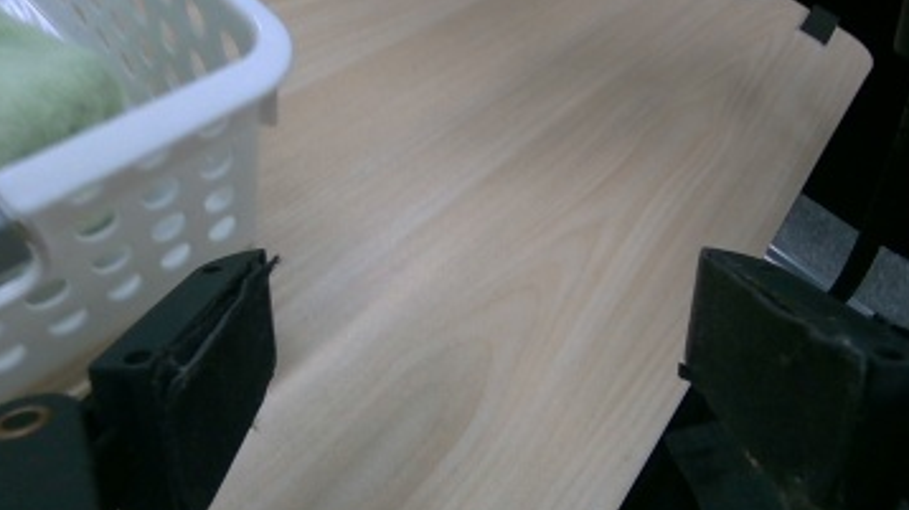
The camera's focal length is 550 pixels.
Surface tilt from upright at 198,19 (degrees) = 3
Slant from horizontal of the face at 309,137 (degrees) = 0
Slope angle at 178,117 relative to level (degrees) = 5
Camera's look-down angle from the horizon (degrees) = 53
